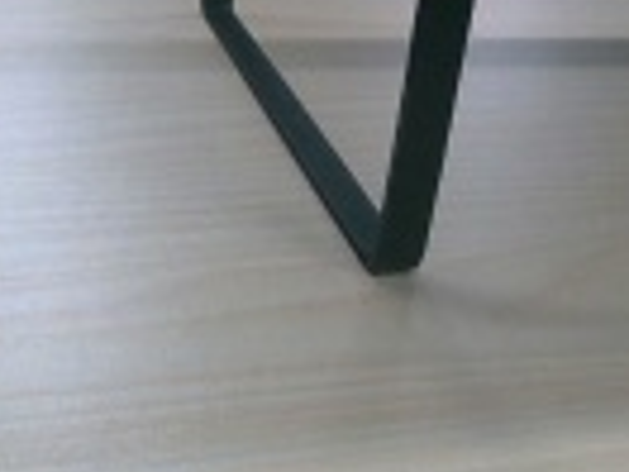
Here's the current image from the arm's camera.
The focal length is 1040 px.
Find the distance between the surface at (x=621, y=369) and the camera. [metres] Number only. 0.283
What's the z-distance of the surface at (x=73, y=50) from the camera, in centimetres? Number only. 44.1
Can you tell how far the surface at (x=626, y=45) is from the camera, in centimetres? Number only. 53.2
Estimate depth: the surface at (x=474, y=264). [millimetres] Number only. 322
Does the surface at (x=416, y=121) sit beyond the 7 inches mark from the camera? yes
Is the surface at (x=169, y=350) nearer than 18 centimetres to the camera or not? no
